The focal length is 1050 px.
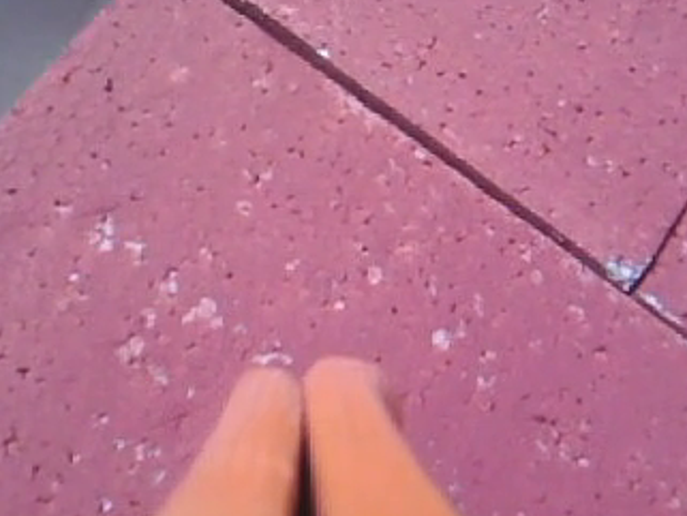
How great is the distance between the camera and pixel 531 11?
0.234 metres

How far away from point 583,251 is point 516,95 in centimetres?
3.6

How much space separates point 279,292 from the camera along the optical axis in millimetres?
211

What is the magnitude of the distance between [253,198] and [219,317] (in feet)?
0.084

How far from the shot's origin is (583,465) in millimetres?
215

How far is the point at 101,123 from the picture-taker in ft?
0.696

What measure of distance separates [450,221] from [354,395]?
0.117 metres

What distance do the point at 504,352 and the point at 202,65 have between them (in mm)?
86

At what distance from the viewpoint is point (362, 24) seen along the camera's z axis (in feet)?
0.742

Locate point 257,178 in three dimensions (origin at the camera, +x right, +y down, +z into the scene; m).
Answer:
(-0.018, -0.016, 0.216)

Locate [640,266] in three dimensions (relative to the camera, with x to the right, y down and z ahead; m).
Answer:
(0.062, 0.002, 0.225)

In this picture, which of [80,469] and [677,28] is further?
[677,28]

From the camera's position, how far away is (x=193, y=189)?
0.698 ft

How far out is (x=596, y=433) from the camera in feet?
0.712

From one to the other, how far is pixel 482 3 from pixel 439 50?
0.62 inches

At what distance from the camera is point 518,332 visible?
0.717 ft

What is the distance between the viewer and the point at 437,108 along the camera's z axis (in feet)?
0.739

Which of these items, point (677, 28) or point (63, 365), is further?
point (677, 28)

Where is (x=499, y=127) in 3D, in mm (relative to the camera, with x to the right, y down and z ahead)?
(34, -28, 226)
